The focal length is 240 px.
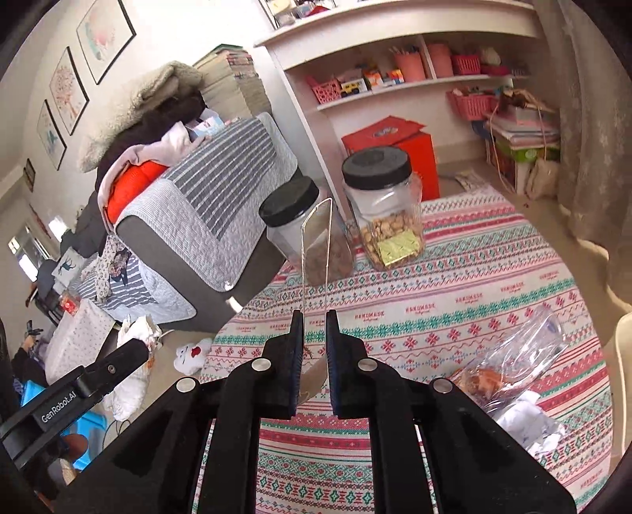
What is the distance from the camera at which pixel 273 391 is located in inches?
2.75

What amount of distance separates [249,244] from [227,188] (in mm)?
174

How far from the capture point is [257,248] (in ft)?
2.385

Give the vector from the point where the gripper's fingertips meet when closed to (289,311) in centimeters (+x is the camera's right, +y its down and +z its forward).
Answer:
(-4.8, 5.5, 27.9)

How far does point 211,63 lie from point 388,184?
876 millimetres

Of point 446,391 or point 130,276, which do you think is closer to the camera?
point 446,391

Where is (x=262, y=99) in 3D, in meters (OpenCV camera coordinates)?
(-0.232, -0.679, 0.870)

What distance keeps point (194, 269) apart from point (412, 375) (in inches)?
18.42

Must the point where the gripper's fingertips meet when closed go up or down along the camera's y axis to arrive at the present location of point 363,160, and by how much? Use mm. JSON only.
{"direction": "up", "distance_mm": 165}

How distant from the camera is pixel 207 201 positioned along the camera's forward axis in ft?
1.810

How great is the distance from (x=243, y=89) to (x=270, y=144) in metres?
0.255

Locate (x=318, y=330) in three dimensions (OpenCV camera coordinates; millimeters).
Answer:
(3, 105, 343)

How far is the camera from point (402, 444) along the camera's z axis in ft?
0.146

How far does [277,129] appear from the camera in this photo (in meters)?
0.916

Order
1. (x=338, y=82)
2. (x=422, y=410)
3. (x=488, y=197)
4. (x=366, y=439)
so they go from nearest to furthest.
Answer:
1. (x=422, y=410)
2. (x=366, y=439)
3. (x=488, y=197)
4. (x=338, y=82)

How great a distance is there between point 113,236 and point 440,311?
3.563ft

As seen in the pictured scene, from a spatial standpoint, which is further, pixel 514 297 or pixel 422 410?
pixel 514 297

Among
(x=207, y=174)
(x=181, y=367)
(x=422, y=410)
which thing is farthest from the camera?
(x=181, y=367)

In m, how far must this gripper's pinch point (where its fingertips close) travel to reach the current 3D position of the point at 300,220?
0.212

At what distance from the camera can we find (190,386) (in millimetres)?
65

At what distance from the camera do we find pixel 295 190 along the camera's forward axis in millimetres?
336

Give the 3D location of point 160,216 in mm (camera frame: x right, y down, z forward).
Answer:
(-320, -85, 421)

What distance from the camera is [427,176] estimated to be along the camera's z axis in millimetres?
764

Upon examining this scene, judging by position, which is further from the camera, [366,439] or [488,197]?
[488,197]

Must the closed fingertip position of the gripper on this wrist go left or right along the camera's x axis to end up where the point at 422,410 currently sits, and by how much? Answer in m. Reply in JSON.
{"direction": "right", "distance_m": 0.033}

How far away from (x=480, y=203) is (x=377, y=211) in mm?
259

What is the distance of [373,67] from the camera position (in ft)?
2.375
